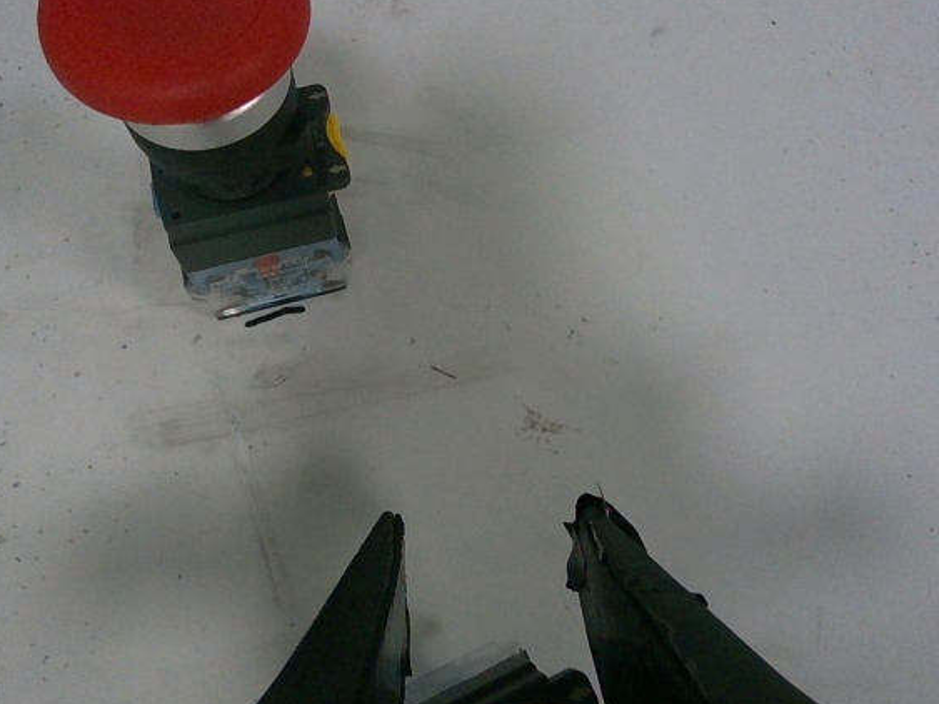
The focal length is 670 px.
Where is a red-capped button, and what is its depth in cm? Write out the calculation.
Pixel: (150, 42)
Edge pixels: (42, 43), (302, 43)
Size in pixels = 302 - 42 = 260 px
True size ≈ 3.6 cm
Distance = focal length * true size / size in pixels = 670 * 3.6 / 260 = 9.3 cm
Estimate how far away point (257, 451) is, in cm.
15.1
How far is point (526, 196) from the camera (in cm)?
17.2
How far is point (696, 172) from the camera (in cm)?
17.5
